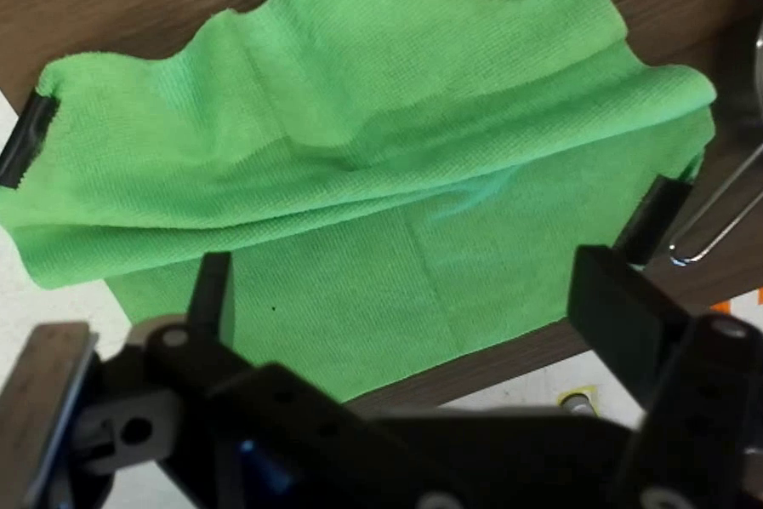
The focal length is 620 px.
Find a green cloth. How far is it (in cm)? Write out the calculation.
Pixel: (391, 135)
Endpoints: (53, 287), (640, 63)
Span in pixels = √((640 - 53)² + (287 - 63)²) = 628 px
Real span ≈ 28.1 cm
Distance from the camera = focal length × real span / span in pixels = 620 × 28.1 / 628 = 27.7 cm
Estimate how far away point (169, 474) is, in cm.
11.5
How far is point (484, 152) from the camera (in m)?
0.28
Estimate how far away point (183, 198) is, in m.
0.29
